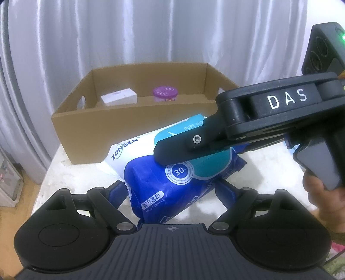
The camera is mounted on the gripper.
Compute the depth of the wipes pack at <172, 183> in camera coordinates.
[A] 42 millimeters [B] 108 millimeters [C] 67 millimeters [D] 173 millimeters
[B]

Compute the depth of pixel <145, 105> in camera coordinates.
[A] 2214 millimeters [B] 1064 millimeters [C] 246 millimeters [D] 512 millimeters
[C]

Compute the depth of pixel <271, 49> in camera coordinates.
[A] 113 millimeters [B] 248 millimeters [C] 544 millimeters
[C]

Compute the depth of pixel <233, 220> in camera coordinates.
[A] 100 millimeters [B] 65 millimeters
[B]

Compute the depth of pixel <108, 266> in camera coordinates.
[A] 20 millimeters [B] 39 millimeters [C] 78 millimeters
[B]

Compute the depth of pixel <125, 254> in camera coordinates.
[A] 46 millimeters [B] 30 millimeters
[A]

